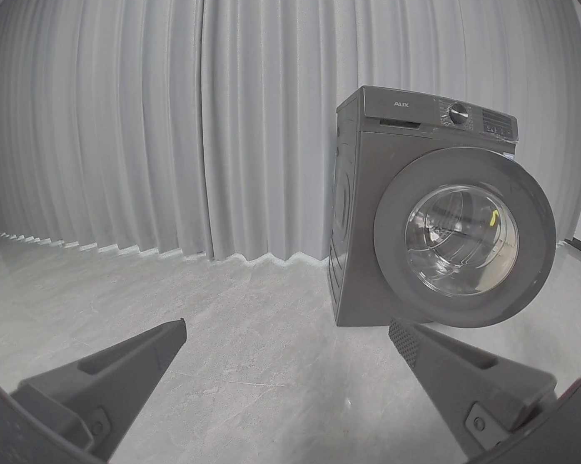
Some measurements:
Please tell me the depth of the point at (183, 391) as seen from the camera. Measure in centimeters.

Somewhere near 54.4 cm.

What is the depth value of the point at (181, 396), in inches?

About 20.8 in.

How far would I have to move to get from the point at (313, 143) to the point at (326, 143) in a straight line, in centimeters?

Approximately 6.8 cm.

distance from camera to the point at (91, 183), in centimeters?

It's about 106.2 cm away.

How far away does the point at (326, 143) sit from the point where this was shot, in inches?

Maybe 38.9 in.

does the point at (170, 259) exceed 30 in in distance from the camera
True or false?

true

